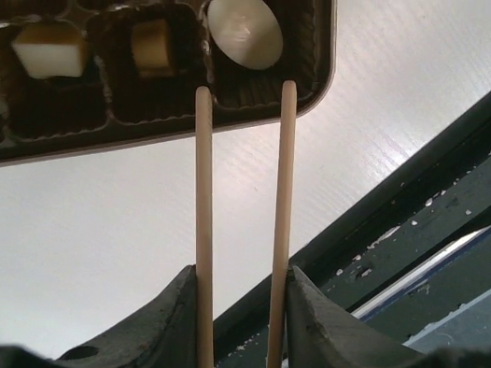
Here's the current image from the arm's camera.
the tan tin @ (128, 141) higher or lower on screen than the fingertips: Higher
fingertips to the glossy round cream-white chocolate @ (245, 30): 0.105 m
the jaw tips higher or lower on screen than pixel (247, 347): Higher
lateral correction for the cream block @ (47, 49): Left
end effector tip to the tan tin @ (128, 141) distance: 0.072 m
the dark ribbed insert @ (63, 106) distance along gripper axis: 0.070 m
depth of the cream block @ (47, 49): 0.165 m
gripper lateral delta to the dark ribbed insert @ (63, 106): Left: 0.078 m
